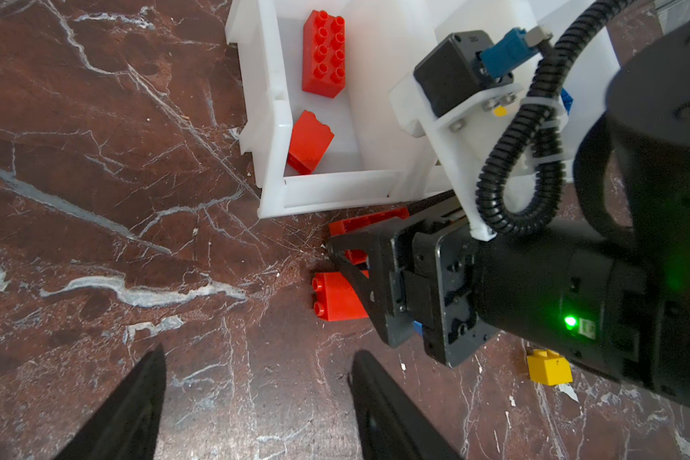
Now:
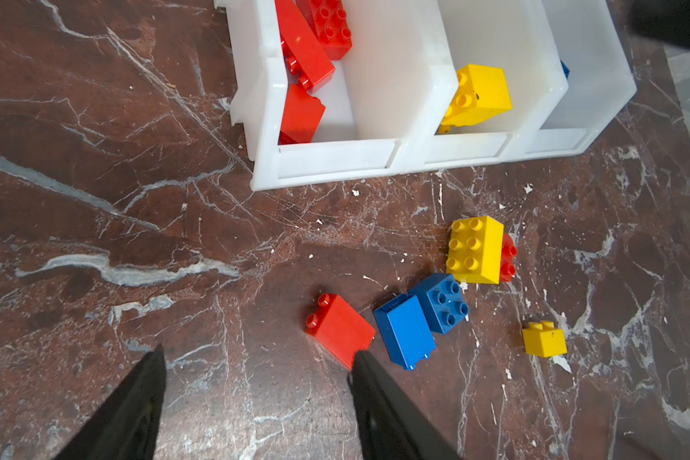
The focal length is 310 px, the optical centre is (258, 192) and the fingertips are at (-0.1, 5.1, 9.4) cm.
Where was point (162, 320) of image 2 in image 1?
[173, 340]
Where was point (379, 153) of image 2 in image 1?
[382, 183]
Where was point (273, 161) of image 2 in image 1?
[279, 191]
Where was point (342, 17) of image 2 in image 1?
[341, 58]
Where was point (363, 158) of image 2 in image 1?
[366, 187]
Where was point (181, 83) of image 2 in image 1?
[194, 114]
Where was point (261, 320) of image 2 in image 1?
[266, 341]
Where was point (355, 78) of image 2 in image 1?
[359, 109]
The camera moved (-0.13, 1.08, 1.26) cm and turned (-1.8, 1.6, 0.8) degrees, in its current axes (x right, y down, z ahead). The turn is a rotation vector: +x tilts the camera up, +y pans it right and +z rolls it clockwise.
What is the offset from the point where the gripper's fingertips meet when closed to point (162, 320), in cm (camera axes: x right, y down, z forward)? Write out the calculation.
Same point in image 1: (173, 340)
Lens distortion: small, but non-square pixels can throw off triangulation
Depth by eye ~ 18.9 cm
Right of the camera ~ -5.8 cm
Down from the camera ~ 7.3 cm
Offset = (right, down, depth) - fingertips = (-5.8, 7.3, 18.9) - (-0.1, 5.1, 9.4) = (-5.7, 2.2, 9.5) cm
Between the fingers? no
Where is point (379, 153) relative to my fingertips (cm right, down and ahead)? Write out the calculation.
Same point in image 1: (382, 183)
Lens distortion: small, but non-square pixels can throw off triangulation
Depth by eye ~ 21.8 cm
Right of the camera ~ 8.6 cm
Down from the camera ~ -2.6 cm
Offset = (right, down, depth) - fingertips = (8.6, -2.6, 21.8) - (-0.1, 5.1, 9.4) = (8.7, -7.7, 12.4) cm
Between the fingers? no
